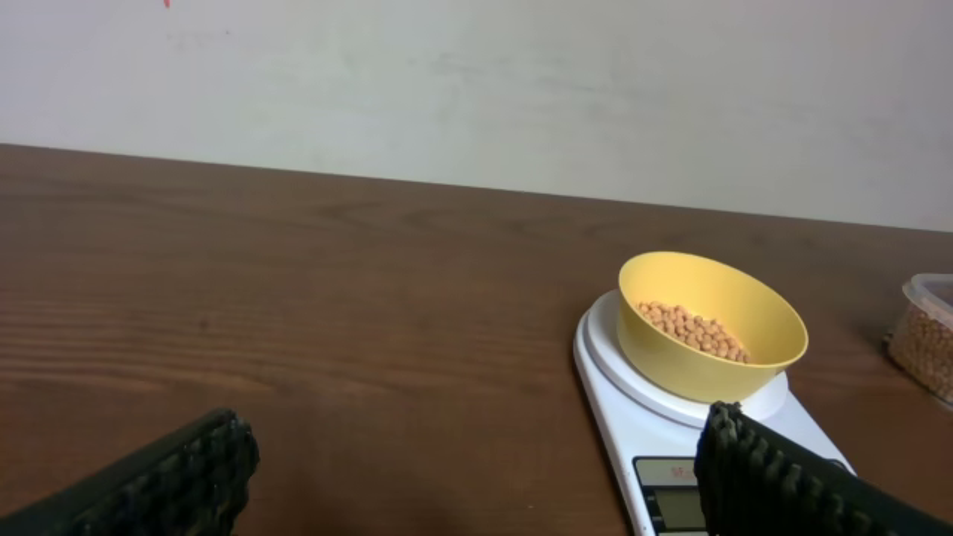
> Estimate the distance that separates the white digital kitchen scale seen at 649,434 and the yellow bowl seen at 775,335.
11.3 cm
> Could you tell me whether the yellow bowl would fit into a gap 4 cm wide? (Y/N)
N
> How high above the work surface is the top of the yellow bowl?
7.9 cm
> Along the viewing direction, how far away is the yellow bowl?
31.9 cm
